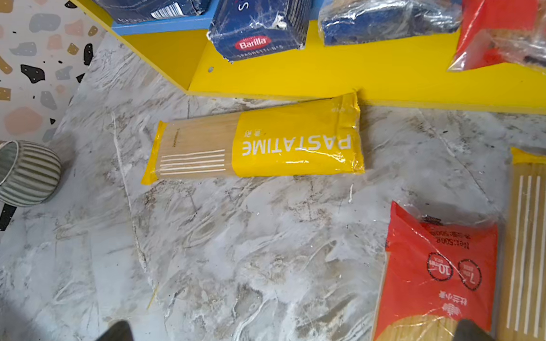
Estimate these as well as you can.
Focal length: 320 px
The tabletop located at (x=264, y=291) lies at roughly 34.4 centimetres from the camera.
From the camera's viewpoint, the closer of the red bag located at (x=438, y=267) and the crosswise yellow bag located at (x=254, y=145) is the red bag.
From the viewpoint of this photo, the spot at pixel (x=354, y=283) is 30.3 centimetres away.
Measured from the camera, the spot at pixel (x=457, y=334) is 9.1 centimetres away.
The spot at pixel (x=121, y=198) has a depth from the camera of 50.1 centimetres.
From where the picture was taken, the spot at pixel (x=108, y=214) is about 50.4 centimetres away.
